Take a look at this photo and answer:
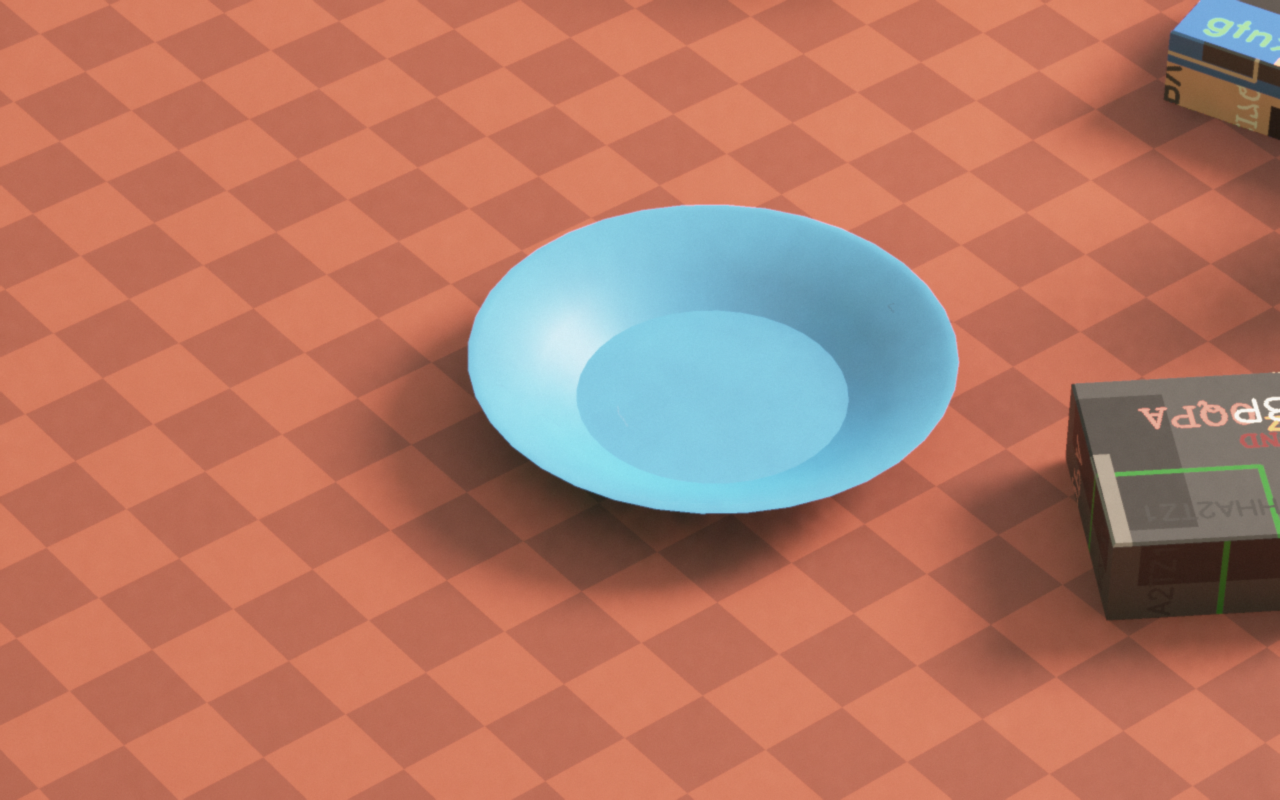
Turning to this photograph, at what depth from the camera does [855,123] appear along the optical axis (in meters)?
1.484

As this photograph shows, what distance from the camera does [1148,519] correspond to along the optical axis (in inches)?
50.66

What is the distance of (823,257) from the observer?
140.2 centimetres

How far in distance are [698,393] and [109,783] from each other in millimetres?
232

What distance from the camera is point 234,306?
1408 mm

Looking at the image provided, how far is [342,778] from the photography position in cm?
124.7

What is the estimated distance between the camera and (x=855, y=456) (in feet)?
4.377

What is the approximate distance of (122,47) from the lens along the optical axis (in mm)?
1516

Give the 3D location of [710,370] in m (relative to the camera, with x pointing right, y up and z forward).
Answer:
(0.021, 0.009, 1.378)

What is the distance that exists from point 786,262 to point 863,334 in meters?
0.039

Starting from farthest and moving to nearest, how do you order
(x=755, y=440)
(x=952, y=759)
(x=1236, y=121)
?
(x=1236, y=121) → (x=755, y=440) → (x=952, y=759)

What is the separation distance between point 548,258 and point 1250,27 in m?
0.254

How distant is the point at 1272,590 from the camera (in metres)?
1.295

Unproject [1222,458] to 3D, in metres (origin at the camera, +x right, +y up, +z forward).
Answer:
(0.168, -0.017, 1.308)

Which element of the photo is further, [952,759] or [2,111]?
[2,111]

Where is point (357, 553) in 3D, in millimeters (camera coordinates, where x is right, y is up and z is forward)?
(-82, -45, 1319)

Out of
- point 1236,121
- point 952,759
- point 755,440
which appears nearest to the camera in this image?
point 952,759

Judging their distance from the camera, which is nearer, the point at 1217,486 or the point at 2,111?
the point at 1217,486

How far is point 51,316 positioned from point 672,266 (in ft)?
0.634

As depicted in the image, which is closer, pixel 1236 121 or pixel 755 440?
pixel 755 440

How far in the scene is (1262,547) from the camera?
1.284m

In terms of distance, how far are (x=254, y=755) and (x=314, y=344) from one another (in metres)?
0.182

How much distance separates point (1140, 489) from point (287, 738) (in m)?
0.254
